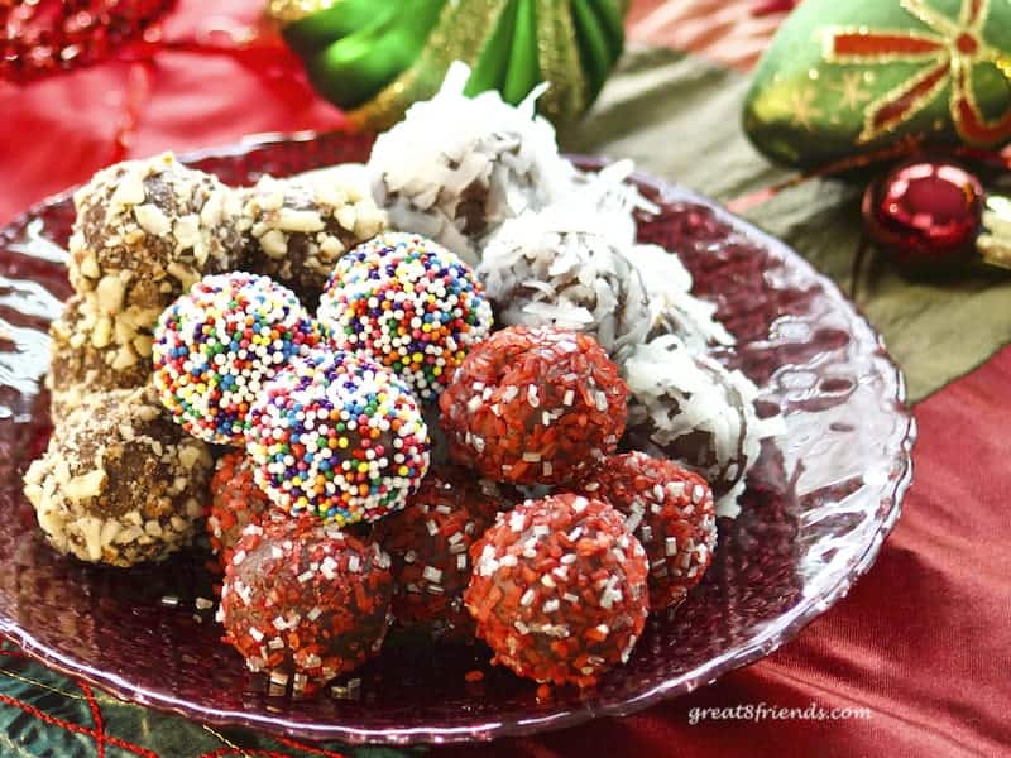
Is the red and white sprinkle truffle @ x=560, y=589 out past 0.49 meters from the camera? no
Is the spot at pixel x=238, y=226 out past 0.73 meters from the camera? no
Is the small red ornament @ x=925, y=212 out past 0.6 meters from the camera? no
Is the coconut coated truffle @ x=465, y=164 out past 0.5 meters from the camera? no
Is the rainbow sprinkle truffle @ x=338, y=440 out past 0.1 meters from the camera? yes
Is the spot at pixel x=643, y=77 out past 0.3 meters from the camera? yes
